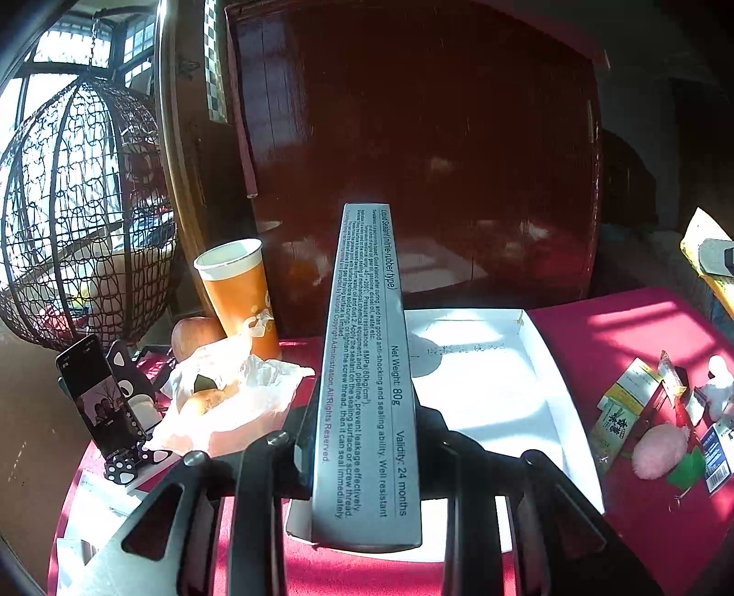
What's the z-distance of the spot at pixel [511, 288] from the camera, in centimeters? 40.4 centimeters
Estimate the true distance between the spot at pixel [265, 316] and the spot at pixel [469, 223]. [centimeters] 29.0 centimeters
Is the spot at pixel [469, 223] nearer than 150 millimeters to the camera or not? no
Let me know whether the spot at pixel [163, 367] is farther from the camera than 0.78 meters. no
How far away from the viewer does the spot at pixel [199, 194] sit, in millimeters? 328 millimeters
